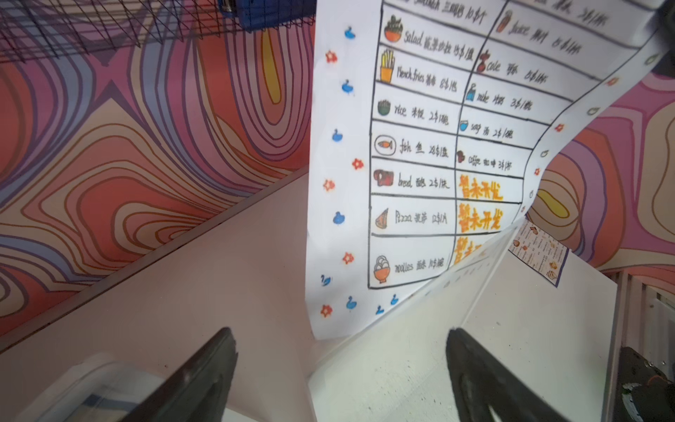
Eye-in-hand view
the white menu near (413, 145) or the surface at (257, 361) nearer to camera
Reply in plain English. Of the white menu near (413, 145) and the surface at (257, 361), the camera is closer to the white menu near (413, 145).
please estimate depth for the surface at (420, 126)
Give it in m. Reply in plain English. The z-distance from the camera to the surface at (420, 126) is 0.132 meters.
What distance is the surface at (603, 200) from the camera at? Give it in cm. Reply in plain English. From the viewpoint of this photo, the surface at (603, 200) is 54.5 centimeters away.
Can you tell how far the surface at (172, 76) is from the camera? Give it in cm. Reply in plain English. The distance between the lens and the surface at (172, 76) is 33.1 centimeters.
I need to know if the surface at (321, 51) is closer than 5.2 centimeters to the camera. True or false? False
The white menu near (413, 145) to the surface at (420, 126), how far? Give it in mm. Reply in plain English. Going straight from the white menu near (413, 145) to the surface at (420, 126) covers 11 millimeters.
